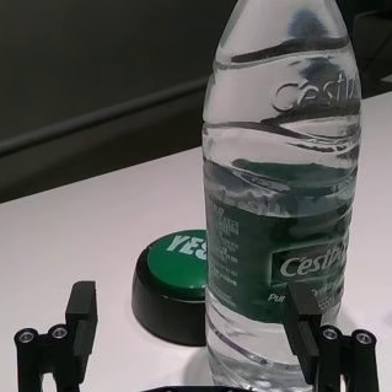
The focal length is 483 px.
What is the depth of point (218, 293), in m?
0.216
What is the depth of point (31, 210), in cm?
45.9
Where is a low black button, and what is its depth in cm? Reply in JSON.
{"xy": [172, 293], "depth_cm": 28.5}
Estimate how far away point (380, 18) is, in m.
1.108
